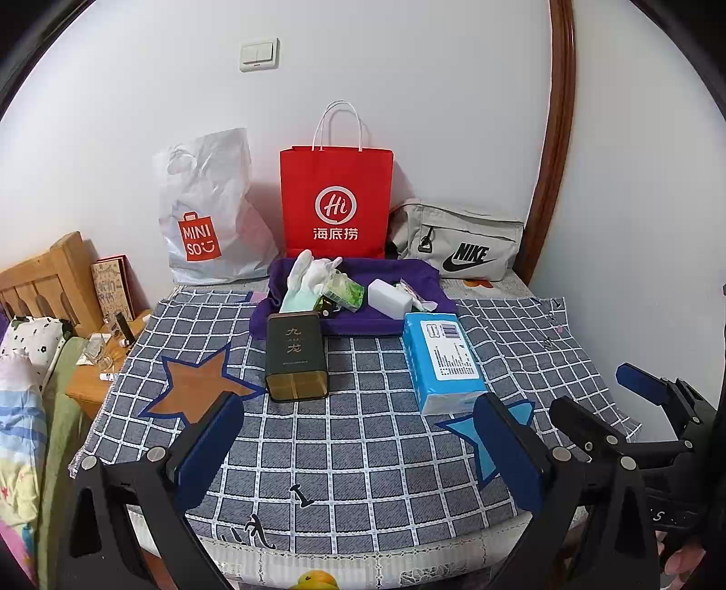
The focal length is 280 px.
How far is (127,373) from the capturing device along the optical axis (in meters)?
0.33

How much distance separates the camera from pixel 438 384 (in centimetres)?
33.3

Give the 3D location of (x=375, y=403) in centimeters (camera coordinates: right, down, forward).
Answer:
(2.4, 12.1, 37.0)

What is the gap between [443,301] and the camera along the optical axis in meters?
0.52

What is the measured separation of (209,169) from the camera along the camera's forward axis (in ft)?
1.28

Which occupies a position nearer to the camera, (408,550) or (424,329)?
(408,550)

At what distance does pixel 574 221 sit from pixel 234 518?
94.4 centimetres

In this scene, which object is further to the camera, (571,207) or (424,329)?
(571,207)

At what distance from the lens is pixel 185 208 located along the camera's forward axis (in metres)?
0.42

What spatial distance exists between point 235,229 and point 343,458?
0.42 metres

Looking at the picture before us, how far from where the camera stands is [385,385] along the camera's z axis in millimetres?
394

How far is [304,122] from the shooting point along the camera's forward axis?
20.34 inches

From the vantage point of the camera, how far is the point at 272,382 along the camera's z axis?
0.33m

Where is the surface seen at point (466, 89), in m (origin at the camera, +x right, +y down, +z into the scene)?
(0.267, -0.558, 0.481)

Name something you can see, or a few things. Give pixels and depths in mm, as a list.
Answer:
- checked cloth [363, 454]: 307 mm
- brown star [200, 386]: 354 mm
- pale glove [304, 282]: 503 mm

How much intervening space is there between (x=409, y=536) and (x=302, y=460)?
0.503 feet

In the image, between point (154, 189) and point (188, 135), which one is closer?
point (188, 135)

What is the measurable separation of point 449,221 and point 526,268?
40.2 cm
